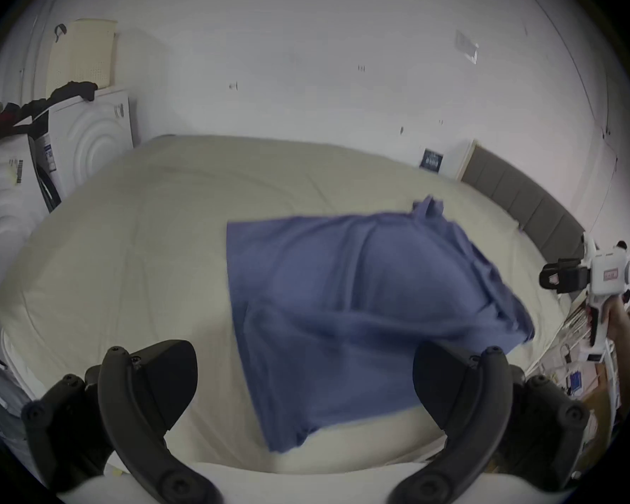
**How far off is the surface at <145, 138> from whoever took this picture? (in centimetres)**
79.1 centimetres

**Please compare the surface at <345, 346> and the surface at <453, 136> and say which is nearer to the camera.**
the surface at <345, 346>

**I'd like the distance from the camera to the surface at <147, 122>. (in centimetres)**
73.4 centimetres

**Depth of the surface at <351, 399> from the viewer? (in centimetres)**
17.9 centimetres

**Estimate the distance from the camera to the surface at <471, 152>. (in centimetres)**
103.2 centimetres

**From where this photo was taken, how far away is the surface at <231, 183>? (in centimetres)**
44.8 centimetres

**How far is the surface at <453, 136> to the surface at <147, 122>? (in centimetres)**
195.8 centimetres

**How far are the surface at <145, 138> and the surface at <231, 183> from each other? (in centimetres)**
102.7 centimetres

